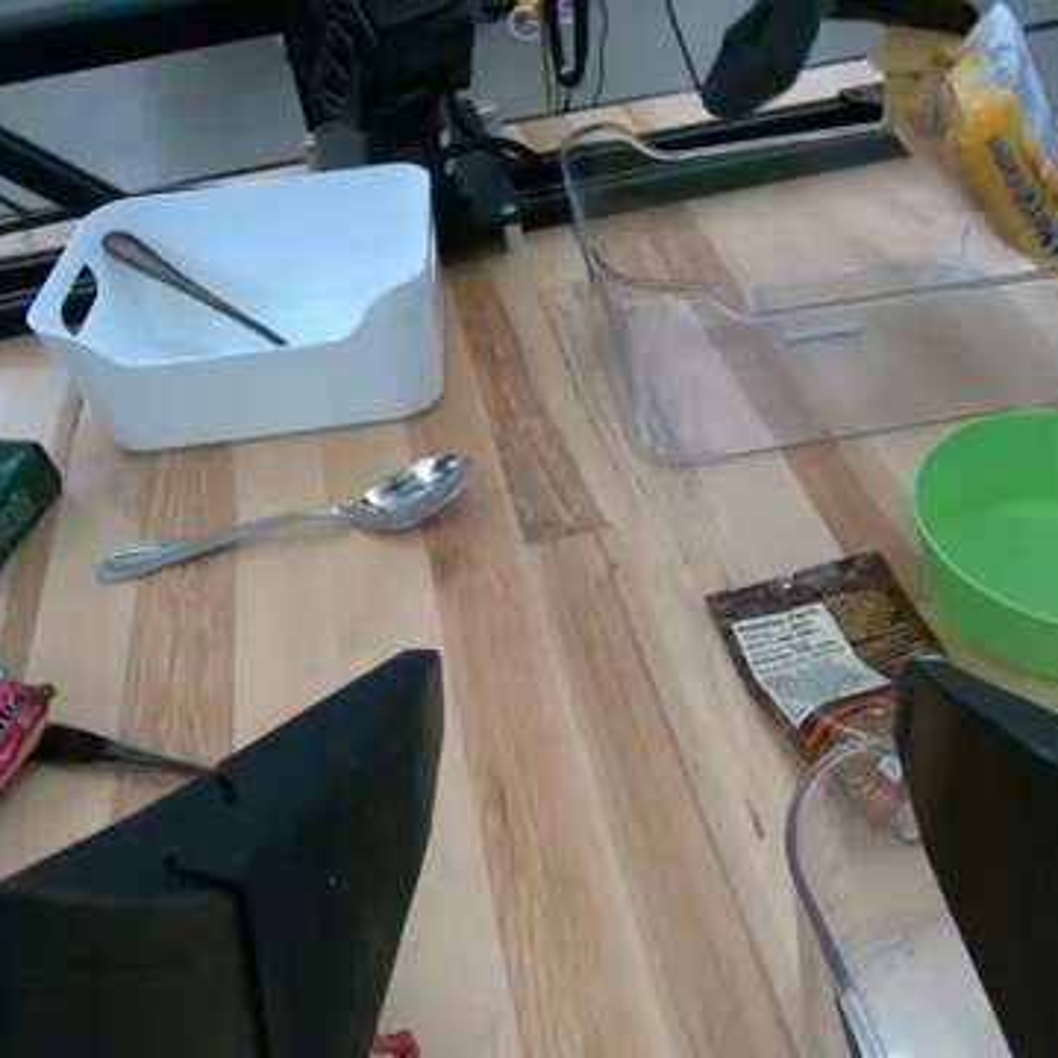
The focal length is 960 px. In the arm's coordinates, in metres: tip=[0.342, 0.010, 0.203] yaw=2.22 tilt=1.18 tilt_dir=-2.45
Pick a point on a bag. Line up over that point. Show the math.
Bag: pixel (997, 133)
Spot straight below the gripper: below the image
Offset right in the image ≈ 0.153 m
Offset up in the image ≈ 0.335 m
Image right, in the arm's axes = (cos(yaw), sin(yaw)) = (cos(2.22), sin(2.22)) = (-0.605, 0.797)
Image up, in the arm's axes = (-sin(yaw), cos(yaw)) = (-0.797, -0.605)
Move = offset right × image right + offset up × image up = 0.153 × (-0.605, 0.797) + 0.335 × (-0.797, -0.605) = (-0.360, -0.081) m
Goal = tip + move = (0.342, 0.010) + (-0.360, -0.081) = (-0.018, -0.071) m
Distance to move = √((-0.360)² + (-0.081)²) = 0.369 m
Lined up before the move (within 0.02 m)? 0.369 ≥ 0.02, so no
